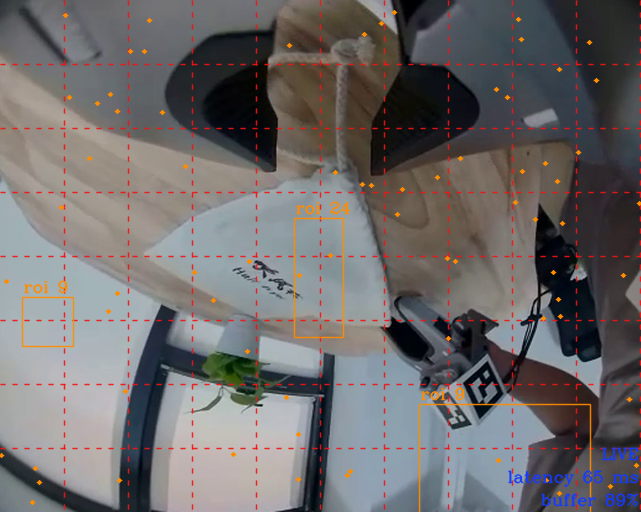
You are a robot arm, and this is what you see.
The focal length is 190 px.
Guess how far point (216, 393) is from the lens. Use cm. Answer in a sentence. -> From the lens, point (216, 393) is about 68.5 cm away.
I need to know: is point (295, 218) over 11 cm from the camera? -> yes
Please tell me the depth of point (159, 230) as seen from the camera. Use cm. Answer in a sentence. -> Measured from the camera, point (159, 230) is 19.7 cm away.
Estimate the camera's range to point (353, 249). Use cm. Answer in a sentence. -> The camera's distance to point (353, 249) comes out to 18.5 cm.
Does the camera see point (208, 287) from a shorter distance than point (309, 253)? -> no
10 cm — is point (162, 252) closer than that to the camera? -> no
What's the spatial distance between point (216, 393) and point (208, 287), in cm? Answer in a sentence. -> The distance of point (216, 393) from point (208, 287) is about 75.3 cm.
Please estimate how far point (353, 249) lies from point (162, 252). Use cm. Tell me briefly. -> Straight-line distance, point (353, 249) to point (162, 252): 27.8 cm.
